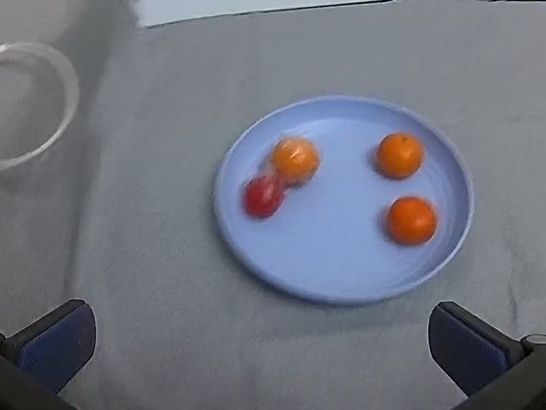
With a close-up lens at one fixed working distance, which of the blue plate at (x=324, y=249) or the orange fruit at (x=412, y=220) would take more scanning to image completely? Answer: the blue plate
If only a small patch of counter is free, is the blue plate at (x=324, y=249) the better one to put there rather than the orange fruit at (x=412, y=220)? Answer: no
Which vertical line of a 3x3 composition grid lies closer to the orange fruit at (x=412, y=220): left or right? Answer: right
